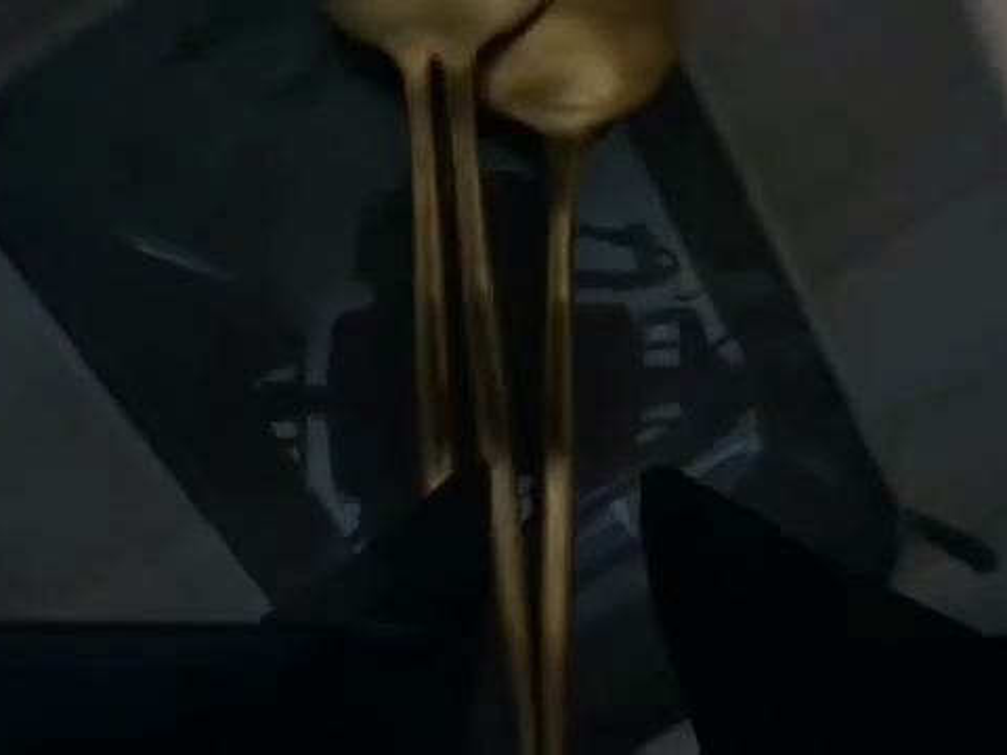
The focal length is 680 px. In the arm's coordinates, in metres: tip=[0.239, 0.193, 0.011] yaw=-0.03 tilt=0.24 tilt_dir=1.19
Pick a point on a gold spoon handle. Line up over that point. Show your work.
Gold spoon handle: at (477, 269)
Going straight down, the gripper lands at: (567, 482)
Offset right in the image ≈ -0.016 m
Offset up in the image ≈ 0.037 m
Image right, in the arm's axes = (cos(yaw), sin(yaw)) = (cos(-0.03), sin(-0.03)) = (1.000, -0.030)
Image up, in the arm's axes = (-sin(yaw), cos(yaw)) = (0.030, 1.000)
Move = offset right × image right + offset up × image up = -0.016 × (1.000, -0.030) + 0.037 × (0.030, 1.000) = (-0.015, 0.037) m
New position = tip + move = (0.239, 0.193) + (-0.015, 0.037) = (0.224, 0.230) m
Length of the move = √((-0.015)² + 0.037²) = 0.040 m
Lined up before the move (within 0.02 m)? 0.040 ≥ 0.02, so no
